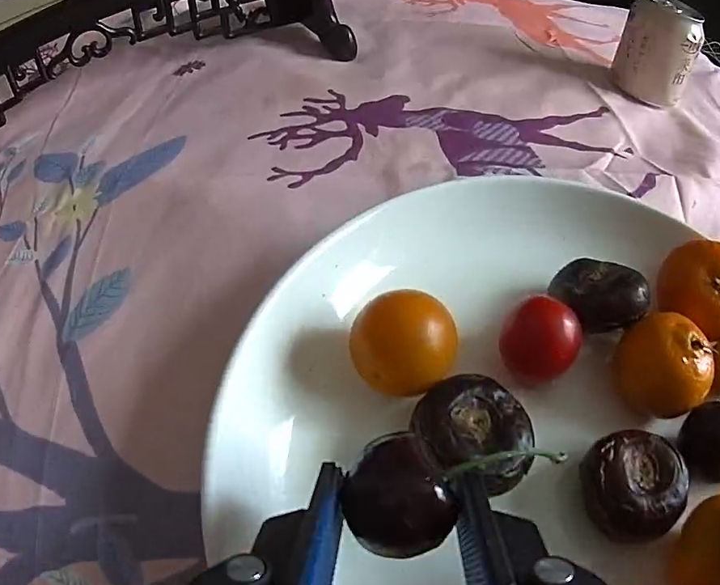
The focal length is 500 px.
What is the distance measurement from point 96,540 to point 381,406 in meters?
0.120

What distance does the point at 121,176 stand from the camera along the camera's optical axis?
268mm

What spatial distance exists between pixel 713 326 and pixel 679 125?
9.27 inches

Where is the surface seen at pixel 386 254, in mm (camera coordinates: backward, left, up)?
(-195, -10, 15)

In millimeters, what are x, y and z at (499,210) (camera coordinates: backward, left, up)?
(-211, -61, 37)

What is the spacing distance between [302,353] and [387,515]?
0.267 ft

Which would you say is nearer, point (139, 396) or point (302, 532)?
point (302, 532)

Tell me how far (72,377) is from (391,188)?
0.584 ft

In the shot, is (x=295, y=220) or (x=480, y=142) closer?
(x=295, y=220)

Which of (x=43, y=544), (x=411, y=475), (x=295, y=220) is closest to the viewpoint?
(x=411, y=475)

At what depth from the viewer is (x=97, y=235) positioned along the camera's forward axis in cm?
24.1

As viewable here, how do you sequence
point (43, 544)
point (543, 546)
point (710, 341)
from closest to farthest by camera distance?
point (543, 546)
point (43, 544)
point (710, 341)

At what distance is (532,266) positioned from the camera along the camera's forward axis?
20.8 centimetres

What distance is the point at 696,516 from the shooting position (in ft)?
0.405

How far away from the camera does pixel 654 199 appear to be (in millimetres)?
249

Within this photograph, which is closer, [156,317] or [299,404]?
[299,404]

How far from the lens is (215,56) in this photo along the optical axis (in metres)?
0.373

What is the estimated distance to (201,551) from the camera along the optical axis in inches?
5.83

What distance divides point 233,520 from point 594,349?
152mm

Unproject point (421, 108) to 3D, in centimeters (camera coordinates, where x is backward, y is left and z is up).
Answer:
(-31.1, -3.9, 12.2)

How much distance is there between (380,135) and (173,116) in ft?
0.478

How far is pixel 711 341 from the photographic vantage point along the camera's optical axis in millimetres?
172

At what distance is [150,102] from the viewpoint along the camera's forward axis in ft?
1.080
